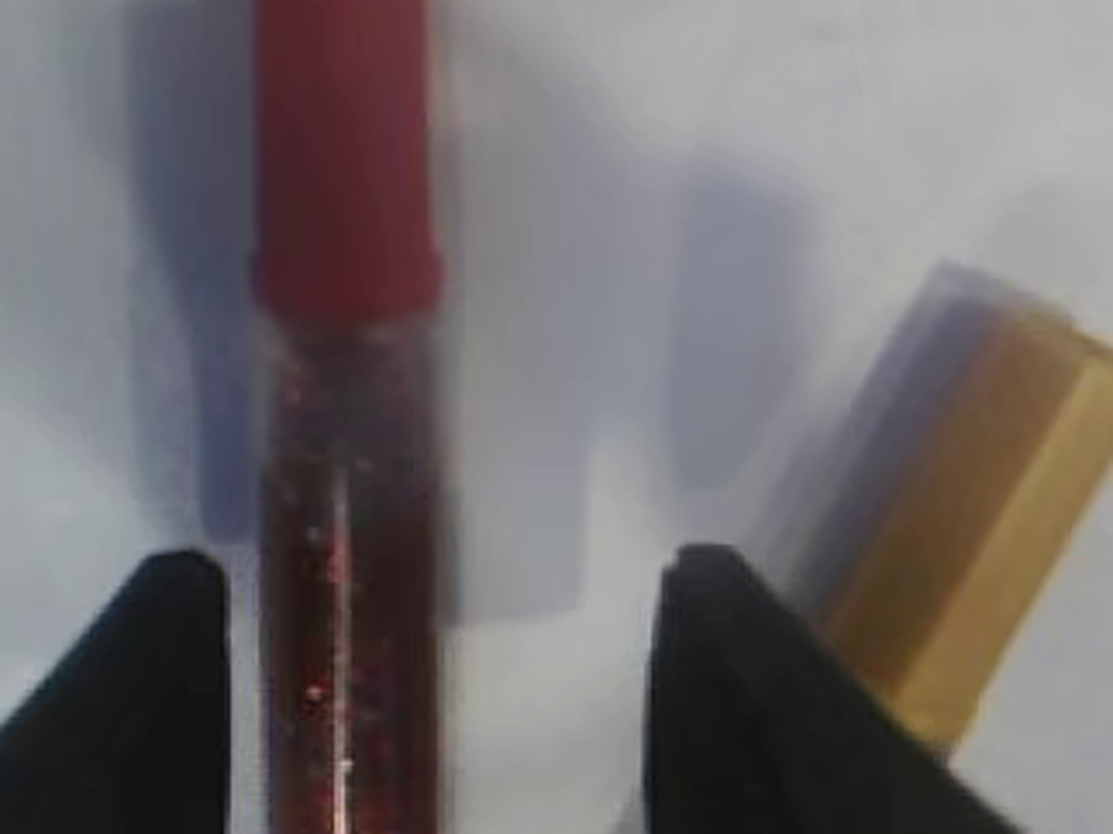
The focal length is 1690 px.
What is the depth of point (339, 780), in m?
0.130
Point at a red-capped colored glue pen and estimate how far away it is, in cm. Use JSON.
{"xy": [346, 194], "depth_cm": 11.5}
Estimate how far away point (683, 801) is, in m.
0.107
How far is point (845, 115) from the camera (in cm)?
12.6
